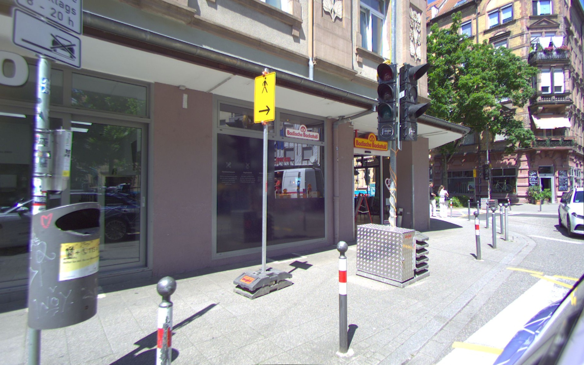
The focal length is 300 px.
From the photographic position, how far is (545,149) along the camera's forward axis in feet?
81.9

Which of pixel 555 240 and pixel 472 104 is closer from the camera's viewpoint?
pixel 555 240

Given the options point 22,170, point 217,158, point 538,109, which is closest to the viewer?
point 217,158

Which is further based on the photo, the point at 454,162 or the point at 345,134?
the point at 454,162

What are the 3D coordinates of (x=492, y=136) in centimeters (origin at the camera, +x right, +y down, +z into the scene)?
(1848, -367, 2727)

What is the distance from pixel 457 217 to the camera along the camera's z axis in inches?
589

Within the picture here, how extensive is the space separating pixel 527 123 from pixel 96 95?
30.8m

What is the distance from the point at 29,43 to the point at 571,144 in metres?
32.8

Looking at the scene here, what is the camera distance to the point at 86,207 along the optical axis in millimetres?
4805

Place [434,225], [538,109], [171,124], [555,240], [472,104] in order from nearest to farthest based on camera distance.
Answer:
[171,124] < [555,240] < [434,225] < [472,104] < [538,109]

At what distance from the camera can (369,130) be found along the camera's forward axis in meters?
4.38

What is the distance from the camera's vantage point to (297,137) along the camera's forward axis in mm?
6515

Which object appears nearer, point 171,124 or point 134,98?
point 134,98

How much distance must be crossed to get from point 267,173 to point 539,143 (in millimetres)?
22025

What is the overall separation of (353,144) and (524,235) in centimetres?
596

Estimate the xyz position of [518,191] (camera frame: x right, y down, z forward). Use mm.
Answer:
(19724, 1045, 25870)

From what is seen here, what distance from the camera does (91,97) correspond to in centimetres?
554

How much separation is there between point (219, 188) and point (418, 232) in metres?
6.25

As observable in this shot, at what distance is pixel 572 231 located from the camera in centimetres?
880

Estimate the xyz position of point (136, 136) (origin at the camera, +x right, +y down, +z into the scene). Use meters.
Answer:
(-2.29, -0.62, 4.57)

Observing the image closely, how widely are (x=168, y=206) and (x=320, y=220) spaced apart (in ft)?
11.1

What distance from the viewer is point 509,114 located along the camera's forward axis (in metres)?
23.1

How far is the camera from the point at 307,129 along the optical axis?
7.17 m
